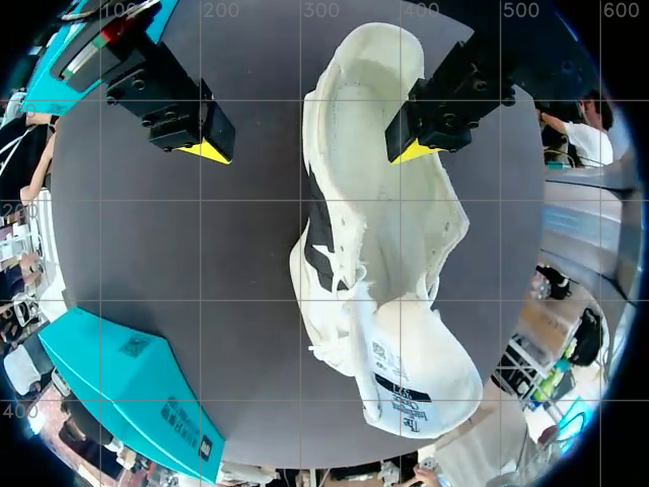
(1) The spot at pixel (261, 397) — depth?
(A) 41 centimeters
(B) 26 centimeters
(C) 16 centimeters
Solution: B
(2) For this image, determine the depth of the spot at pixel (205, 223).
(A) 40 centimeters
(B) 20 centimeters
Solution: B
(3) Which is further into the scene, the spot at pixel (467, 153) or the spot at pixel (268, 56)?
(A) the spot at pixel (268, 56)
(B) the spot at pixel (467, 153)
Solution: B
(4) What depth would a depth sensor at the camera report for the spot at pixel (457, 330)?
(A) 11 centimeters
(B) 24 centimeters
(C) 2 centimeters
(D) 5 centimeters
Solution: B
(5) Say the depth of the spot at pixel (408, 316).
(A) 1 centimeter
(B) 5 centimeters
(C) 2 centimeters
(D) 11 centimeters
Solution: D
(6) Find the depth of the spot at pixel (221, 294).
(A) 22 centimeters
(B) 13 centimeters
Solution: A
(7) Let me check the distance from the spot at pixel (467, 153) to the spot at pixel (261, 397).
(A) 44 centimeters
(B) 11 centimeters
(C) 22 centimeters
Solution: A
